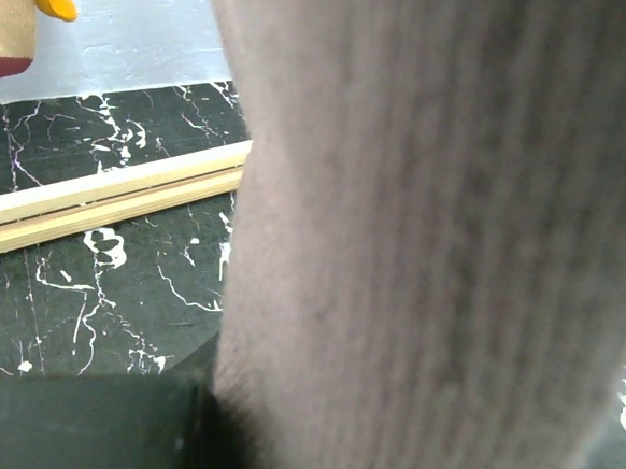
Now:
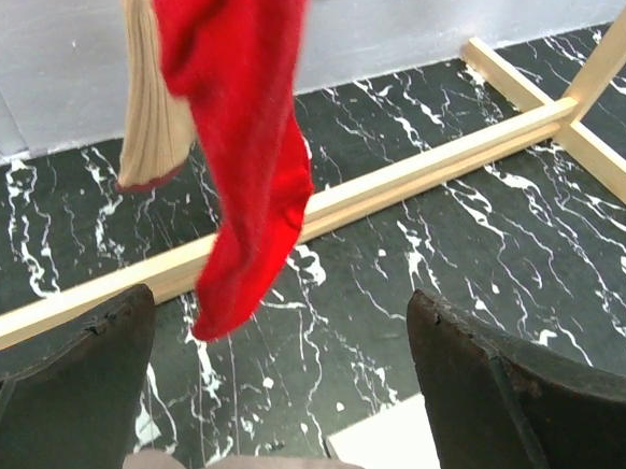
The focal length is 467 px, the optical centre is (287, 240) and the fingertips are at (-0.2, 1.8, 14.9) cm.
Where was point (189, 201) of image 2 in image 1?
out of view
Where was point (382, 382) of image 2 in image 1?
[159, 370]
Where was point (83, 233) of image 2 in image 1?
out of view
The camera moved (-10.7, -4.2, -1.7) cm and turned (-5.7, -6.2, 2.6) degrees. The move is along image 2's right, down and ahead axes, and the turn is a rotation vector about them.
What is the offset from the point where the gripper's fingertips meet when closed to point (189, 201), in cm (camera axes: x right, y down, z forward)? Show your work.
Match in image 1: out of view, so can't triangulate
Depth by eye ≈ 38.4 cm
Right of the camera = (x − centre x) × depth ÷ focal length = (189 − 287) × 38.4 ÷ 467 = -8.1 cm
Down from the camera = (y − centre y) × depth ÷ focal length = (201 − 240) × 38.4 ÷ 467 = -3.2 cm
Offset = (right, down, depth) − fingertips = (-8.1, -3.2, 38.4) − (-0.2, 1.8, 14.9) = (-7.9, -5.0, 23.5) cm
Between the fingers? no
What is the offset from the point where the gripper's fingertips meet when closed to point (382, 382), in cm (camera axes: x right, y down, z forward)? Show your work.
Match in image 1: (159, 370)
Lens distortion: small
With the camera's turn undone = (159, 370) rotated by (5.7, 6.2, -2.6) degrees = (219, 323)
Disparity in x = 219 − 382 = -163 px
Pixels from centre = 219 − 287 = -68 px
Depth = (focal length × move right − pixels from centre × move ahead) ÷ disparity = (467 × (-10.7) − (-68) × (-1.7)) ÷ (-163) = (-4996.9 − 115.6) ÷ (-163) = -5112.5 ÷ (-163) = 31.4 cm
Right of the camera = (x − centre x) × depth ÷ focal length = (382 − 287) × 31.4 ÷ 467 = 6.4 cm
Down from the camera = (y − centre y) × depth ÷ focal length = (382 − 240) × 31.4 ÷ 467 = 9.5 cm
Offset = (right, down, depth) − fingertips = (6.4, 9.5, 31.4) − (-0.2, 1.8, 14.9) = (6.6, 7.7, 16.5) cm
Between the fingers? no
